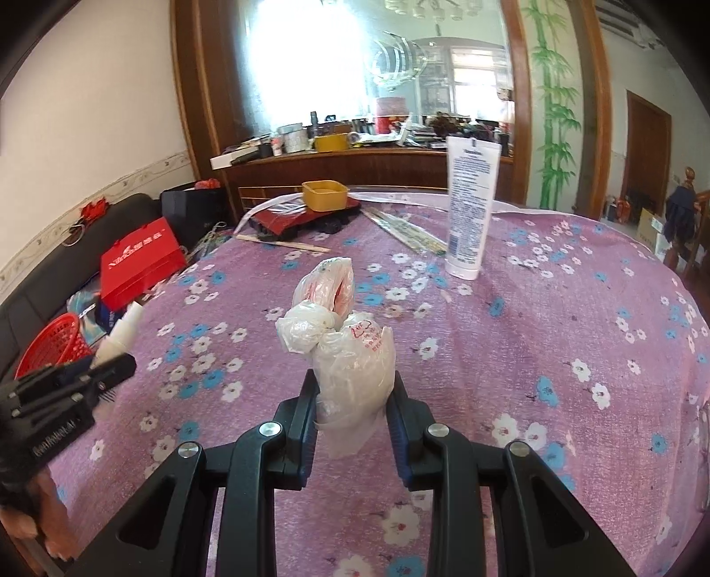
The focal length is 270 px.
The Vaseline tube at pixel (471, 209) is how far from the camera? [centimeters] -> Maybe 25.4 centimeters.
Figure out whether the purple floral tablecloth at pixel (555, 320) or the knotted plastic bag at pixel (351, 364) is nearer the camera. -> The knotted plastic bag, it seems.
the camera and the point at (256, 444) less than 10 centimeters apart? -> Yes
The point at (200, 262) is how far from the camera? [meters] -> I'd say 0.399 meters.
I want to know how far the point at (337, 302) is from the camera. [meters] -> The camera is 0.139 meters from the point at (337, 302).
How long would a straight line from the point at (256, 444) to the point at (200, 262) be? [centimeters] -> About 41.2 centimeters, straight-line.
